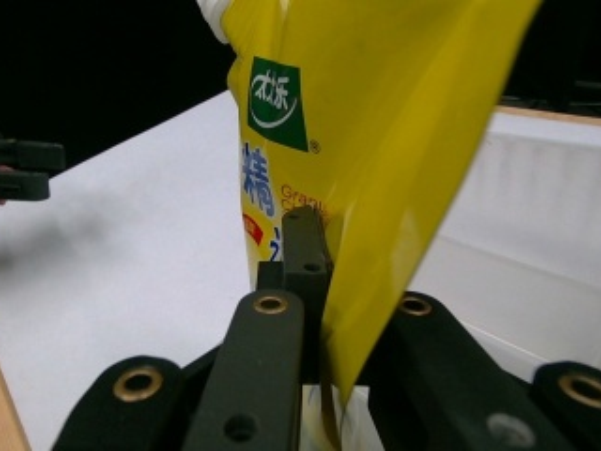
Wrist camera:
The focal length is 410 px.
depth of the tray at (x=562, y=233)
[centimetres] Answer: Around 23.5 cm.
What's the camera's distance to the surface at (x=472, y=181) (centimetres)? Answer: Around 25.8 cm.
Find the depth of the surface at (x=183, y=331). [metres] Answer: Around 0.284 m.
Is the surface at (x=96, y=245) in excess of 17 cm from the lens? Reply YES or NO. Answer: YES.
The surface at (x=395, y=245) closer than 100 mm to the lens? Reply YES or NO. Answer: YES.
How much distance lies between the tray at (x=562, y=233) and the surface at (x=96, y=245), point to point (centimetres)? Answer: Around 38.3 cm.
